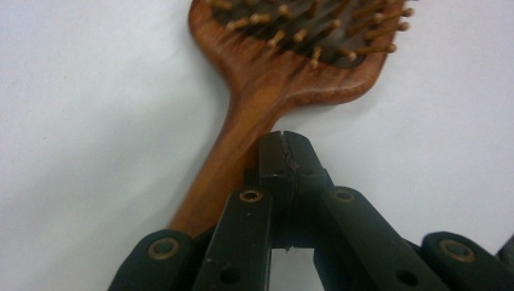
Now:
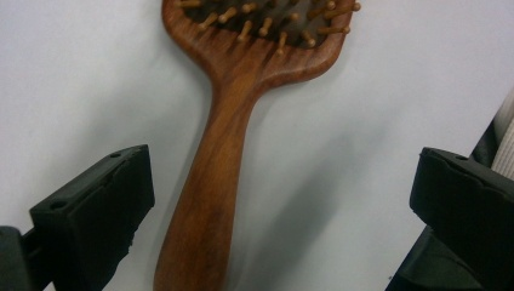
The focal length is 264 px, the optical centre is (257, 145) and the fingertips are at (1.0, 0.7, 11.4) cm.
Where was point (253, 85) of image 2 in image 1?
[278, 100]
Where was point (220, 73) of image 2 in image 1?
[241, 82]
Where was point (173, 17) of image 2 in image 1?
[201, 19]
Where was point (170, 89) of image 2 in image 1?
[180, 93]
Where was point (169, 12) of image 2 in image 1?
[197, 14]
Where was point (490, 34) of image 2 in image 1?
out of view
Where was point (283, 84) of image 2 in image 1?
[310, 103]
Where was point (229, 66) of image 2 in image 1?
[253, 76]
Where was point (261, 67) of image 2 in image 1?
[288, 81]
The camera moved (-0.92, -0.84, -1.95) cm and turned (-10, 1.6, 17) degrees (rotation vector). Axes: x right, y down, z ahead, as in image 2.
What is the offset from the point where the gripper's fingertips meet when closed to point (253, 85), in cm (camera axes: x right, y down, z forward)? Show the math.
Match in image 1: (278, 100)
Lens distortion: small
Corrected for the turn = (278, 100) rotated by (10, -1.6, -17) degrees = (250, 48)
Shift in y = 48 - 85 = -37 px
Pixels from centre = 48 - 145 = -97 px
Depth = (focal length * move down - pixels from centre * move ahead) / shift = (264 * (-0.84) - (-97) * (-1.95)) / (-37) = (-221.76 - 189.15) / (-37) = -410.91 / (-37) = 11.1 cm
Right of the camera = (x - centre x) * depth / focal length = (253 - 257) * 11.1 / 264 = -0.2 cm
Down from the camera = (y - centre y) * depth / focal length = (85 - 145) * 11.1 / 264 = -2.5 cm
Offset = (right, down, depth) - fingertips = (-0.2, -2.5, 11.1) - (1.0, 0.7, 11.4) = (-1.2, -3.2, -0.3) cm
If I closed now, would that point be between the fingertips? no
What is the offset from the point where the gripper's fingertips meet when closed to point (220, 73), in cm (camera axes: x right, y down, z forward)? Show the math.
Match in image 1: (241, 82)
Lens distortion: small
Corrected for the turn = (241, 82) rotated by (10, -1.6, -17) degrees = (207, 40)
Shift in y = 40 - 73 = -33 px
Pixels from centre = 40 - 145 = -105 px
Depth = (focal length * move down - pixels from centre * move ahead) / shift = (264 * (-0.84) - (-105) * (-1.95)) / (-33) = (-221.76 - 204.75) / (-33) = -426.51 / (-33) = 12.9 cm
Right of the camera = (x - centre x) * depth / focal length = (220 - 257) * 12.9 / 264 = -1.8 cm
Down from the camera = (y - centre y) * depth / focal length = (73 - 145) * 12.9 / 264 = -3.5 cm
Offset = (right, down, depth) - fingertips = (-1.8, -3.5, 12.9) - (1.0, 0.7, 11.4) = (-2.8, -4.2, 1.5) cm
If I closed now, would that point be between the fingertips? no
